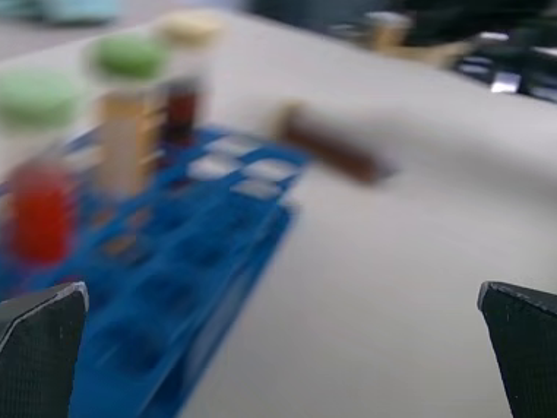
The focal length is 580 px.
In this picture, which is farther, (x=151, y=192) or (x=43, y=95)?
(x=151, y=192)

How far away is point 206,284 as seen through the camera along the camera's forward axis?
0.250 metres

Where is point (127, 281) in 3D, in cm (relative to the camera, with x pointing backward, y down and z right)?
(-23.9, 3.1, -6.4)

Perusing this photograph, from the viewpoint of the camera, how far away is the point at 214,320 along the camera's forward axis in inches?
11.03

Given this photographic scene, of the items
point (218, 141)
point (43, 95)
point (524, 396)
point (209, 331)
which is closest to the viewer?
point (524, 396)

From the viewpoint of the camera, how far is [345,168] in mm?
456

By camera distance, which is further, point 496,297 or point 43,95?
point 43,95

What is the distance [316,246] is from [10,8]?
548 mm

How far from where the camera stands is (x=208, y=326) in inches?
10.81

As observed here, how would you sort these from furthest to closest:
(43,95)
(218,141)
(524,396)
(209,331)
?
(218,141) > (209,331) > (43,95) > (524,396)

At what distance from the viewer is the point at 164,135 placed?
0.350m

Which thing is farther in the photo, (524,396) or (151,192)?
(151,192)

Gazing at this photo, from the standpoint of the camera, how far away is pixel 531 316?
3.43 inches

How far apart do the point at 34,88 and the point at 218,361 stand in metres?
0.145

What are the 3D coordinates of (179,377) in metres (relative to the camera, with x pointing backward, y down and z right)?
(-0.244, 0.074, -0.044)

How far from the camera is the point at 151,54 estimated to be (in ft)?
0.904

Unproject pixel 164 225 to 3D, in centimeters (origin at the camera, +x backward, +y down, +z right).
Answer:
(-28.6, 0.9, -5.8)

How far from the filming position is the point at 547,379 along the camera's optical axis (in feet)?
0.271

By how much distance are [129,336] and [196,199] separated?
4.22 inches

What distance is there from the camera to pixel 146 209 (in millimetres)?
295

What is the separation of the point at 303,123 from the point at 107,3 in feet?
1.318

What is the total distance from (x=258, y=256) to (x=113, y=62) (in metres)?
0.136
